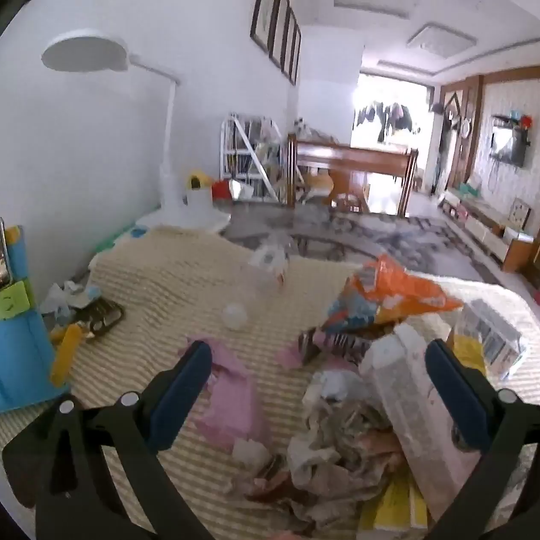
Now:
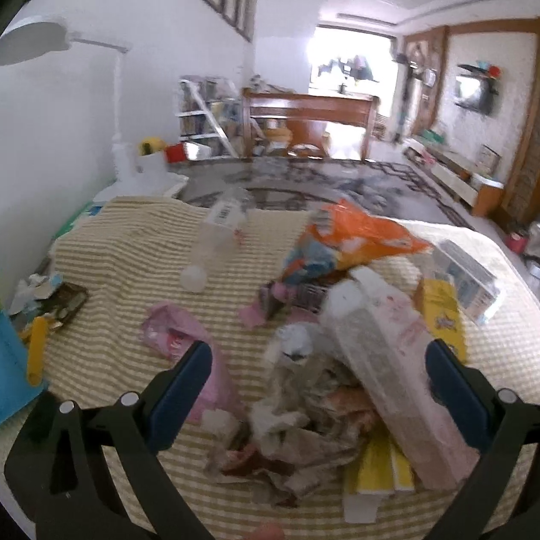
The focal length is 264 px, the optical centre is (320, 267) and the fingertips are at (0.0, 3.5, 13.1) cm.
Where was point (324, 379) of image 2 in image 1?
[358, 421]
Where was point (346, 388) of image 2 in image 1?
[377, 431]
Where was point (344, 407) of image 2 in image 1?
[373, 449]
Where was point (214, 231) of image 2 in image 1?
[257, 273]
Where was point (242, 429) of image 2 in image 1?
[272, 461]
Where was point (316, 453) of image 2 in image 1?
[343, 487]
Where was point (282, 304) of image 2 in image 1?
[319, 350]
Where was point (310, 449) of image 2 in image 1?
[338, 483]
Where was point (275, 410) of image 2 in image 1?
[312, 446]
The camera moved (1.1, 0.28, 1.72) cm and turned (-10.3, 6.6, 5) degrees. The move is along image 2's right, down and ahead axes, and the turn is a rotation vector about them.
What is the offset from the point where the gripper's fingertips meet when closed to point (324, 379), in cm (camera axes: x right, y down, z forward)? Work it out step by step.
In image 1: (358, 421)
Lens distortion: too large to triangulate
Depth: about 13.7 cm
Right of the camera: about 0.2 cm
Down from the camera: about 6.2 cm
From the fingertips = (right, down, depth) - fingertips = (0.2, 6.2, 13.7) - (0.0, 3.5, 13.1) = (0.2, 2.7, 0.6) cm
Between the fingers? no
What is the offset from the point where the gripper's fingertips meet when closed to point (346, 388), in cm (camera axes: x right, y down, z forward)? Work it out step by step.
In image 1: (377, 431)
Lens distortion: too large to triangulate
Depth: about 13.5 cm
Right of the camera: about 1.4 cm
Down from the camera: about 6.7 cm
From the fingertips = (right, down, depth) - fingertips = (1.4, 6.7, 13.5) - (0.0, 3.5, 13.1) = (1.4, 3.2, 0.4) cm
Between the fingers? no
